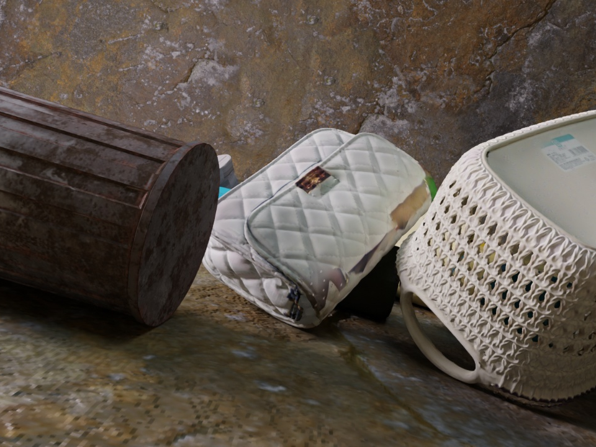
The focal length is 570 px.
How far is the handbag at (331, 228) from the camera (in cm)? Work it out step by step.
Endpoints: (389, 140), (241, 296)
Real size: about 18.6 cm
Size in pixels = sqrt((389 - 241)^2 + (296 - 140)^2) = 215 px
Depth = focal length * real size / size in pixels = 570 * 18.6 / 215 = 49.3 cm
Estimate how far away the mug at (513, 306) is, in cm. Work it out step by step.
Endpoints: (444, 293), (582, 293)
Real size: about 13.9 cm
Size in pixels = 582 - 444 = 138 px
Depth = focal length * real size / size in pixels = 570 * 13.9 / 138 = 57.4 cm
